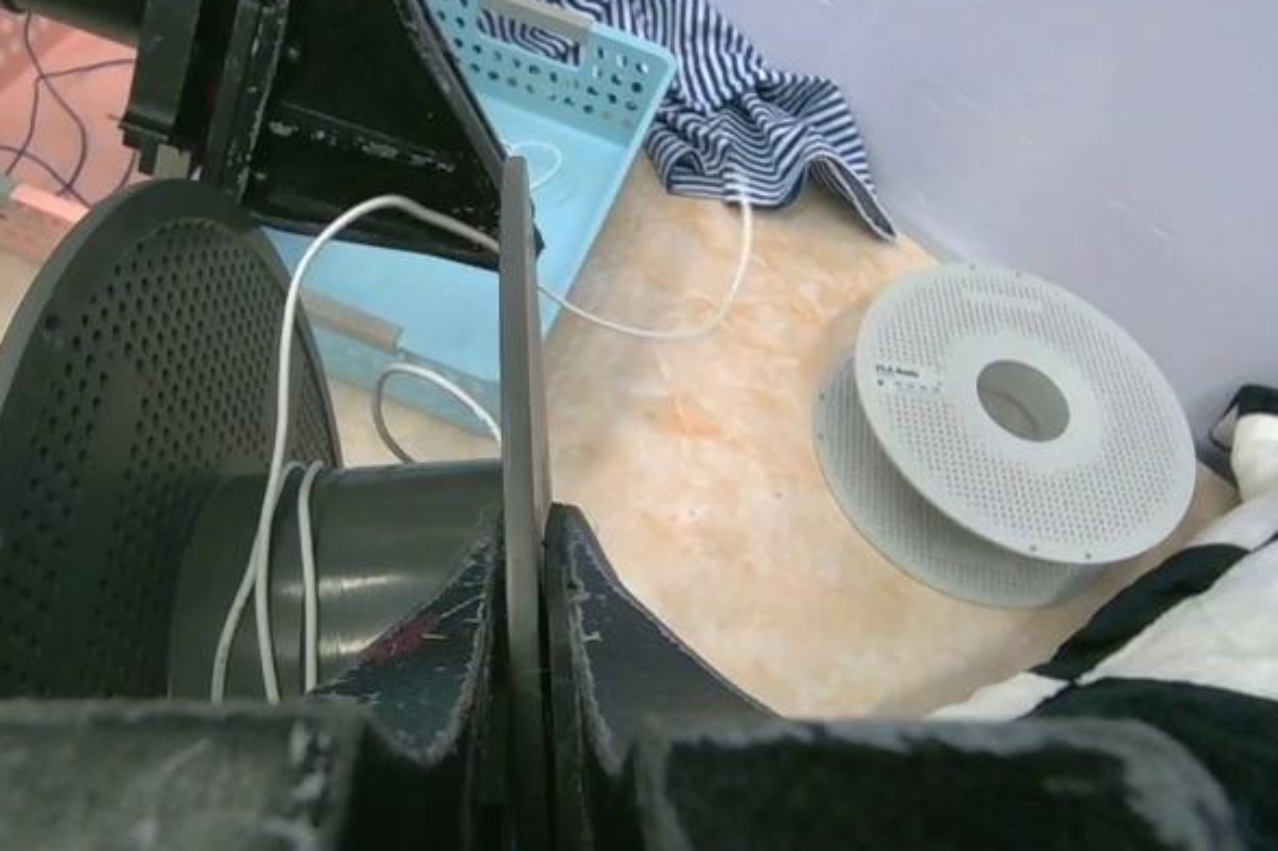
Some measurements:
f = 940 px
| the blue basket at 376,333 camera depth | 0.469 m |
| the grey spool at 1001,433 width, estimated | 0.188 m |
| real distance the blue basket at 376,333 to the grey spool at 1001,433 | 0.340 m |
